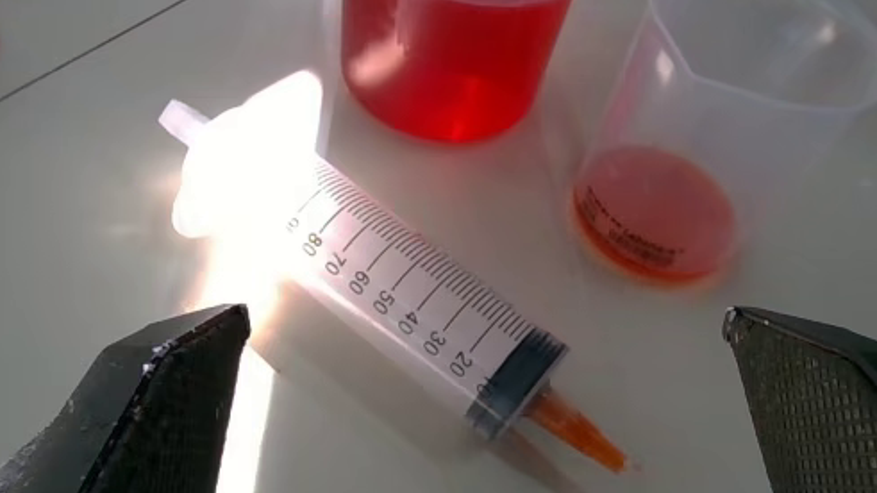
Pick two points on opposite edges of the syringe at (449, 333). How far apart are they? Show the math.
Real span ≈ 14.0 cm
Opposite edges: (270, 196), (624, 467)
Span in the image = sqrt((624 - 270)^2 + (467 - 196)^2) = 446 px
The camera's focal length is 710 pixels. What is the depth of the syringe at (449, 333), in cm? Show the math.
Distance from the camera = focal length * real span / span in the image = 710 * 14.0 / 446 = 22.3 cm
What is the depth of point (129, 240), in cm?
24.9
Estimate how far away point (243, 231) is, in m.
0.251
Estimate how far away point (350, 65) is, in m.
0.287
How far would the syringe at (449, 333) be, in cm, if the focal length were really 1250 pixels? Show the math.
Distance from the camera = focal length * real span / span in the image = 1250 * 14.0 / 446 = 39.2 cm
